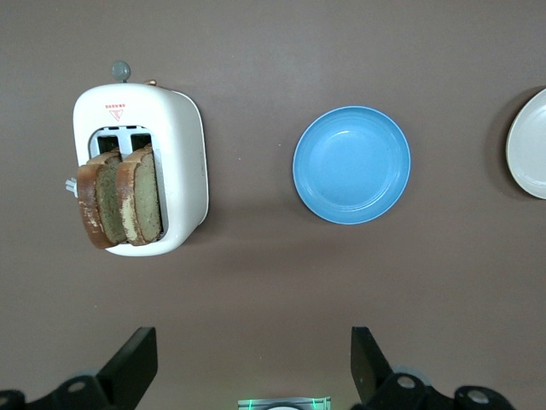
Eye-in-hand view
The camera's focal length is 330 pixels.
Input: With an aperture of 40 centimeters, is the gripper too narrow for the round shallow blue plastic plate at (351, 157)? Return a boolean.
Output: false
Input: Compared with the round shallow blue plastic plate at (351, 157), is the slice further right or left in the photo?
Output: left
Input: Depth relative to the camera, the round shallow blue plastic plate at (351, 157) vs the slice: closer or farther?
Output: farther
